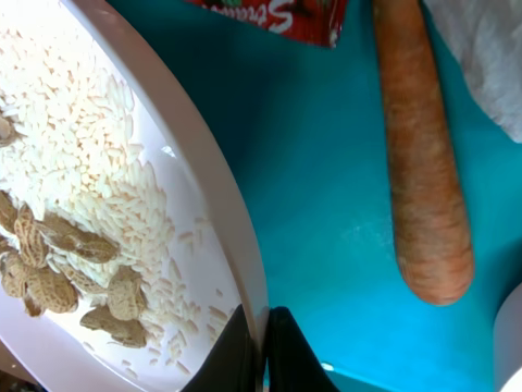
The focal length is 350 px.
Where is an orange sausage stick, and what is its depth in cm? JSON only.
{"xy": [425, 163], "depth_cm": 11.8}
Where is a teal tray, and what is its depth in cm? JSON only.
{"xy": [327, 219], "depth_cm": 16.3}
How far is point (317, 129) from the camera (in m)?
0.145
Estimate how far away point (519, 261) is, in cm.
14.6
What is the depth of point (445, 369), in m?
0.186
